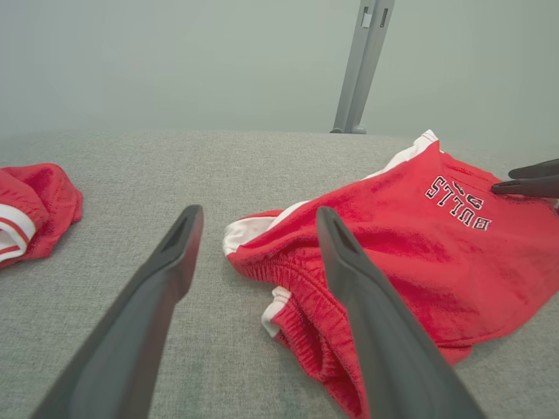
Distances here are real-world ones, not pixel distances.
Prompt: Checking: how far is the spot at pixel [135, 200] from the spot at pixel [262, 326]?
Response: 0.160 m.

Prompt: Can you tell if the spot at pixel [262, 326] is closer to the camera than the spot at pixel [135, 200]? Return a boolean.
Response: True

Prompt: How far away from the viewer does the spot at pixel [108, 161] sit?
Response: 0.293 m.

Prompt: Quick one: depth of the spot at pixel [84, 81]?
Response: 0.584 m.

Prompt: Tell me how far into the scene the spot at pixel [166, 39] sits, measured from the camera.
Response: 0.556 m.

Prompt: For the log: distance between the spot at pixel [69, 157] and the spot at pixel [262, 183]?
Response: 0.226 m.

